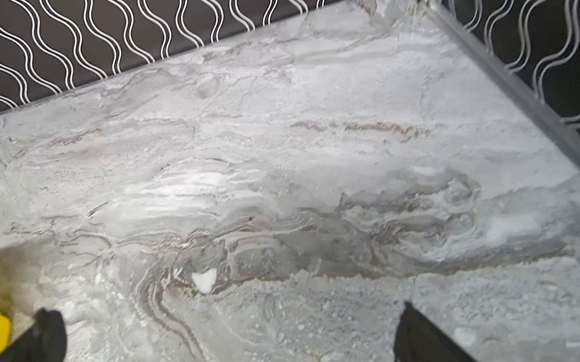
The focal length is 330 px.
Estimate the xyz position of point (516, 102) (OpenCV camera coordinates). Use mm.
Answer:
(196, -67, 325)

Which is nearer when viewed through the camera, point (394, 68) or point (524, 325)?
point (524, 325)

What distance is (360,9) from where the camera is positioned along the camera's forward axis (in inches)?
16.99

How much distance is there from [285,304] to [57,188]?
28.3cm

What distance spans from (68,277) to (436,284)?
303 mm

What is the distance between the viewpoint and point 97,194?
0.33 m

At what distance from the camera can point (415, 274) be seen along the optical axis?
0.26 metres

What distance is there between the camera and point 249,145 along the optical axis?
34.0 centimetres

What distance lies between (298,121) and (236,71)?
0.390 ft

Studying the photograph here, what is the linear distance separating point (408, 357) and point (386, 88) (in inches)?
11.60

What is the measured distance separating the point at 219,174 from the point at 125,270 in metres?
0.12

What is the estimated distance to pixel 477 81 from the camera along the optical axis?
34.3cm

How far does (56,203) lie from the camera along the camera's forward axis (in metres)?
0.33

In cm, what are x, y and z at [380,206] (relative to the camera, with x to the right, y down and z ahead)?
(7.1, 1.7, 29.0)

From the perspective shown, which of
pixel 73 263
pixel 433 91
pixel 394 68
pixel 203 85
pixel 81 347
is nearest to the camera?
pixel 81 347

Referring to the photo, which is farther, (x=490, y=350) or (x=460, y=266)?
(x=460, y=266)

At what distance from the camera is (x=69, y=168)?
359 mm

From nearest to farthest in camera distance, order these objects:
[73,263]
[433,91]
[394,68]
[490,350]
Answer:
[490,350], [73,263], [433,91], [394,68]

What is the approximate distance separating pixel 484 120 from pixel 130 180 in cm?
34.3

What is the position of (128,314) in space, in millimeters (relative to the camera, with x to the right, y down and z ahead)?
(-133, 102, 267)

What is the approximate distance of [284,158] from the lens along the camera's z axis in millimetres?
326

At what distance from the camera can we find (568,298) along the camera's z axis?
24.6 cm

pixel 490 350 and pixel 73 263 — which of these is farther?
pixel 73 263
